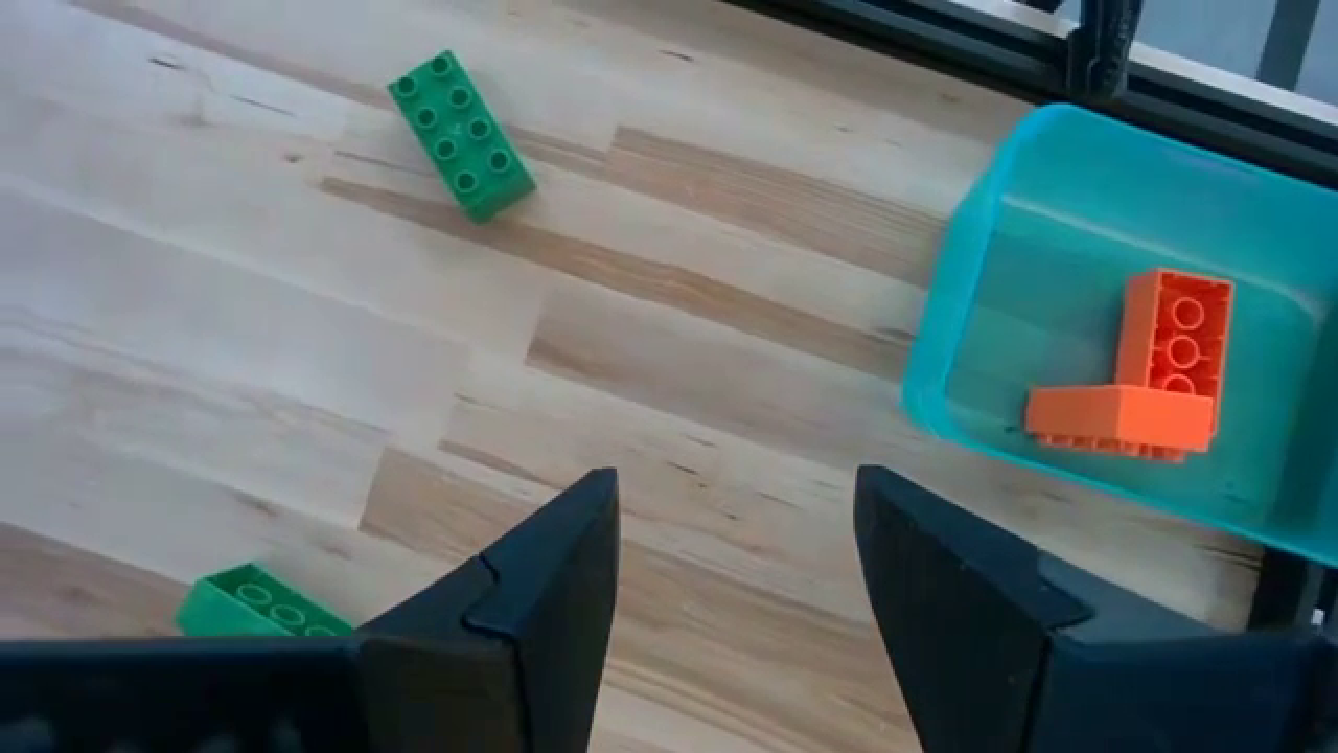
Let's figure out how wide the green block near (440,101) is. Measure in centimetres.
~3.0 cm.
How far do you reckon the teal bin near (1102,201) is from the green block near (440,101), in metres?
~0.289 m.
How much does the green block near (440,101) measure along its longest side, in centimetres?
~6.8 cm.
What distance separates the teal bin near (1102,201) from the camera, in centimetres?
~29.7 cm.
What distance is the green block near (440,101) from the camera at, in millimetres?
~284 mm.
